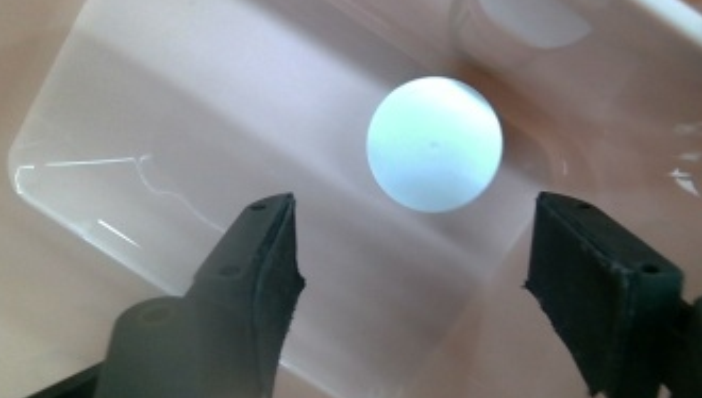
**Question:** The spot at (54, 186) and the spot at (558, 237): which of them is farther from the lens? Return JSON.
**Answer:** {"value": "spot at (54, 186)"}

**Question:** Give the pixel coordinates of the round white cap. Return JSON.
**Answer:** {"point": [435, 143]}

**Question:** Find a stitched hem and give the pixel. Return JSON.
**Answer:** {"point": null}

**Question:** Compute the norm of the vector from the spot at (230, 7) to the spot at (166, 103). Measure in meters. Return JSON.
**Answer:** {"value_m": 0.048}

